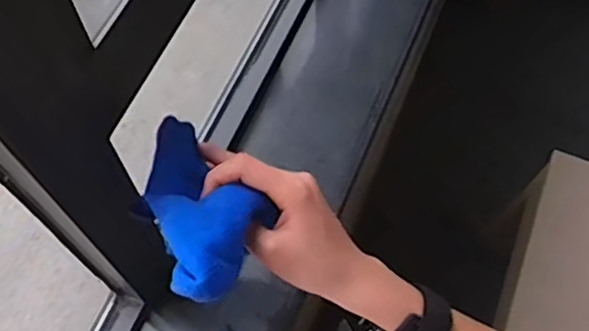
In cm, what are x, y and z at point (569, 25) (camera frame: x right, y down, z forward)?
(78.6, -39.9, 183.3)

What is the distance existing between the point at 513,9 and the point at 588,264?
2.507ft

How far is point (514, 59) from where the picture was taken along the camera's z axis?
73.07 inches

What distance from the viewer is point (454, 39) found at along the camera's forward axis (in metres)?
1.81

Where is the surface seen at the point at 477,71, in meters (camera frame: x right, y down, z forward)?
(0.534, -0.275, 1.867)

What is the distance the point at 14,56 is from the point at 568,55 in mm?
1845

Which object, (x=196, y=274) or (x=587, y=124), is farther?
(x=587, y=124)

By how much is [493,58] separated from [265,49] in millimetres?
1242

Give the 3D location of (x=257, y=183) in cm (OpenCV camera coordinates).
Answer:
(-2.6, 1.2, 44.4)

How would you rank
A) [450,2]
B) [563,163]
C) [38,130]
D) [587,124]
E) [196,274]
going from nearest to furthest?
1. [38,130]
2. [196,274]
3. [563,163]
4. [450,2]
5. [587,124]

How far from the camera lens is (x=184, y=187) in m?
0.45

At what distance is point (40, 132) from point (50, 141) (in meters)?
0.01

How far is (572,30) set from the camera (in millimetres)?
1843

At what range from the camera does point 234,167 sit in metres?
0.44

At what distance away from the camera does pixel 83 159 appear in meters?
0.42

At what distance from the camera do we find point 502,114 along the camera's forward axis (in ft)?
6.29

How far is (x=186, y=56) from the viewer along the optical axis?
2.816 feet

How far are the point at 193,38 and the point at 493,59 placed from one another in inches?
48.60

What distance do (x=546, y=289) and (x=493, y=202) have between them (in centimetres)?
63.2

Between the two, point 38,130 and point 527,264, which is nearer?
point 38,130

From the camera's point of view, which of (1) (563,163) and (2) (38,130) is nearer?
(2) (38,130)

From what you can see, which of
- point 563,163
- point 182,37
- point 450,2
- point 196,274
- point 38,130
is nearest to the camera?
point 38,130

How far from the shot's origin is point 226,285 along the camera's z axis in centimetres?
40.0
